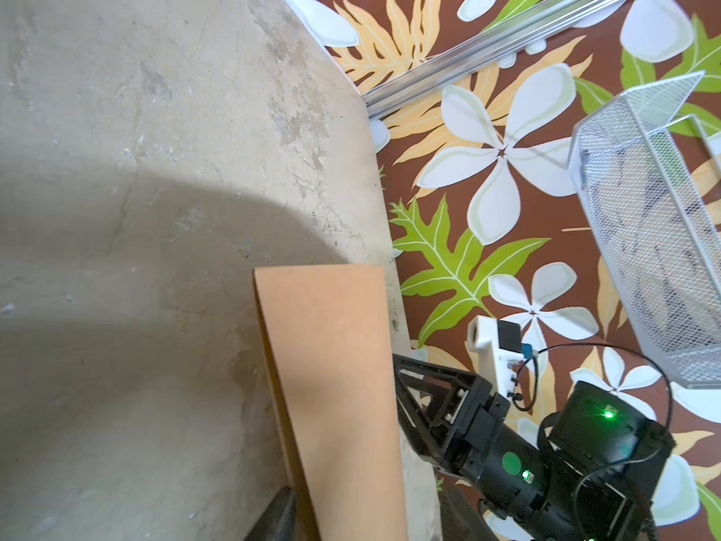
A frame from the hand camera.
What is the depth value of the surface at [487, 114]? Measure in mm.
465 mm
Does the gap between the lens and the surface at [608, 503] exceed 100 mm? True or false?
true
How far is it from the surface at [608, 503] over to the surface at [461, 405]? Measure in mm.
133 mm
What's the additional depth of the surface at [674, 45] compared with the surface at [326, 190]? Measure in mm.
50 mm
What's the depth to the surface at [461, 405]? Measure in mm.
235 mm
Tell which is farther away: the surface at [152, 436] or the surface at [223, 119].
the surface at [223, 119]
